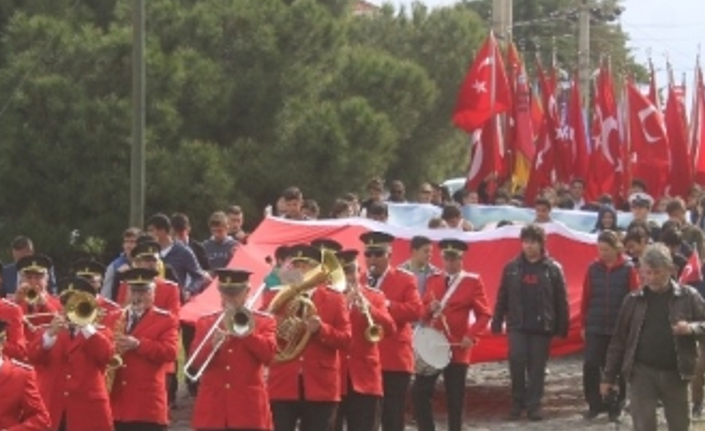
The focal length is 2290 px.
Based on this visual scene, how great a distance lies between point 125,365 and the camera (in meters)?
16.3

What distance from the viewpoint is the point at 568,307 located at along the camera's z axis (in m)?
22.8

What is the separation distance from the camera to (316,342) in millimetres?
16586

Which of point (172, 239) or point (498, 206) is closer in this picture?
point (172, 239)

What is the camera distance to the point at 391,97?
119 feet

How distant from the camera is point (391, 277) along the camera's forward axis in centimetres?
1896

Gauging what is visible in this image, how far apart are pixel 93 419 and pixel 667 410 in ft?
14.9

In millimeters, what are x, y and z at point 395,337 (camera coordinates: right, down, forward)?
(349, 995, 18671)

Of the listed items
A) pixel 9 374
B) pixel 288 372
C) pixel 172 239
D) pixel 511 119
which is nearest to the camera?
pixel 9 374

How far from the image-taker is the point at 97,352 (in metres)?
15.6

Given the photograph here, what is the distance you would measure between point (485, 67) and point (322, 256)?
16.7 metres

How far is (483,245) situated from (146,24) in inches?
407

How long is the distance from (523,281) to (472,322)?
6.03 ft

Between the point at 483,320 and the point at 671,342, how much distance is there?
3592 millimetres

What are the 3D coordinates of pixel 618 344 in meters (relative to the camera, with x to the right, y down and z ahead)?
(2.03, 0.98, 17.56)

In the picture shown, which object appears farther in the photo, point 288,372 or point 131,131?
point 131,131

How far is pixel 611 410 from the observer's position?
2168 centimetres

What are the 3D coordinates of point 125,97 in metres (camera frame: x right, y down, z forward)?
(-3.19, -1.66, 32.15)

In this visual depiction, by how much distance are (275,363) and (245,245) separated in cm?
785

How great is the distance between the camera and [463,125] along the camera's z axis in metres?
33.6

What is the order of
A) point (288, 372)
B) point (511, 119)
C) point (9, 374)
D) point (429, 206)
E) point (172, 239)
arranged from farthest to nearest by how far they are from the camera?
point (511, 119) > point (429, 206) > point (172, 239) > point (288, 372) > point (9, 374)

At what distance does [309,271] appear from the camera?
16.8m
